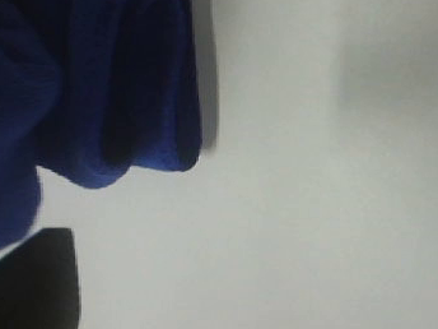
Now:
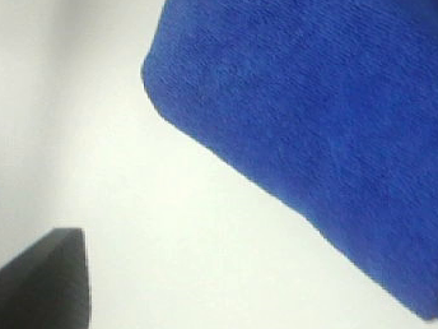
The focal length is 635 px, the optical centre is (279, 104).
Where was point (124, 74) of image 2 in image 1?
out of view
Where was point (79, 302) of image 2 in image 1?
on the gripper
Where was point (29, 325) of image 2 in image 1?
on the gripper
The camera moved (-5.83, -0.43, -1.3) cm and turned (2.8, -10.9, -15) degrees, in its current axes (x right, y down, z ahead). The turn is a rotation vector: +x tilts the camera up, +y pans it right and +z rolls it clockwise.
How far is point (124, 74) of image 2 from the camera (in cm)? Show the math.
In image 1: out of view, so can't triangulate
Estimated depth ≈ 35.8 cm
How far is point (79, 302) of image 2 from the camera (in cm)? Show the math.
In image 1: it moves with the camera, so can't triangulate
Estimated depth ≈ 11.4 cm
